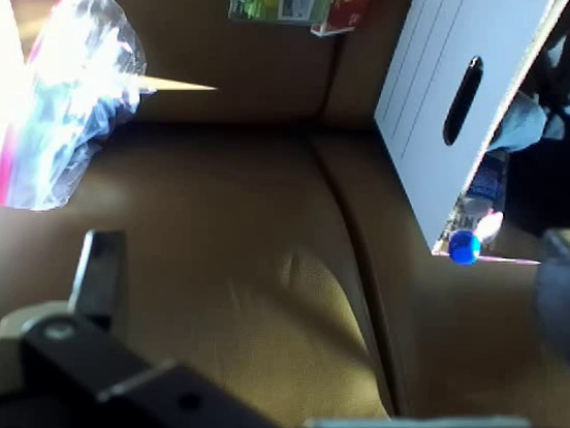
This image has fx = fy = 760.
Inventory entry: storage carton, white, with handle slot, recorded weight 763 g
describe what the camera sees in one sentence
A brown leather-like seat with a clear plastic bag at the left, part of a white box with a handle slot at the right, and dark gripper parts at the lower left.
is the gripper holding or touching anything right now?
No, the gripper doesn't appear to be holding anything.
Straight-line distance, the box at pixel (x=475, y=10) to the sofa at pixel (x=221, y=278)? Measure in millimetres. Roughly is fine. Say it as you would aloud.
Three hundred ninety-seven millimetres
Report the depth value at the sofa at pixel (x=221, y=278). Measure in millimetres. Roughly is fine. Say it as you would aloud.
Eight hundred twenty-one millimetres
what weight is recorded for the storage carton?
The recorded weight is 763 g.
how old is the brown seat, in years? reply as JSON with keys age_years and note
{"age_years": null, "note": "can't tell the seat's age from a photo"}
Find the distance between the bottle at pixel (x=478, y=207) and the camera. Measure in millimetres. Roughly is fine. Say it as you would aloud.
Nine hundred eleven millimetres
